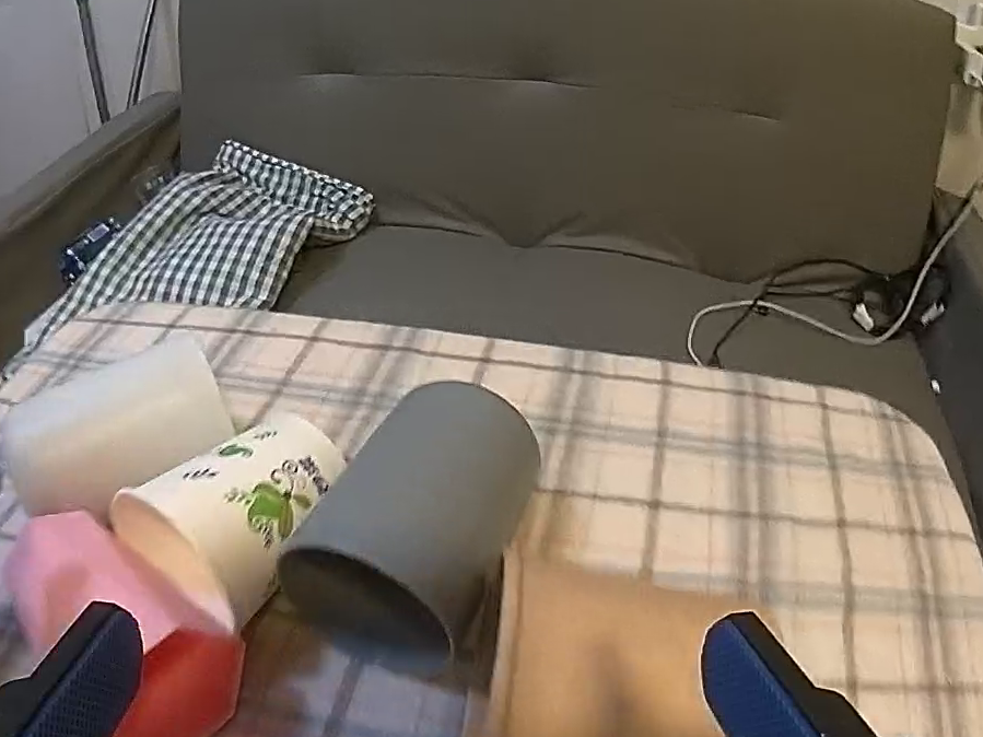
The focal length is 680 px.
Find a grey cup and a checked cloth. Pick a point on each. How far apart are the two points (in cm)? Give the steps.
Grey cup: pixel (416, 514), depth ≈ 21.8 cm
Checked cloth: pixel (230, 230), depth ≈ 80.6 cm
Offset across the image ≈ 36.1 cm
Depth offset = 80.6 - 21.8 = 58.8 cm
Straight-line distance = √(offset across the image² + depth offset²) = √(36.1² + 58.8²) = 69.0 cm
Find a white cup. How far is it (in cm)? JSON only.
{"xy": [115, 421], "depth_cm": 26.1}
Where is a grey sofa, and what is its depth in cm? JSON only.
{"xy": [536, 142], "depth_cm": 84.6}
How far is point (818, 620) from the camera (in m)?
0.248
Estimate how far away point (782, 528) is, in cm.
28.7
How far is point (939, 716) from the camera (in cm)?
20.3
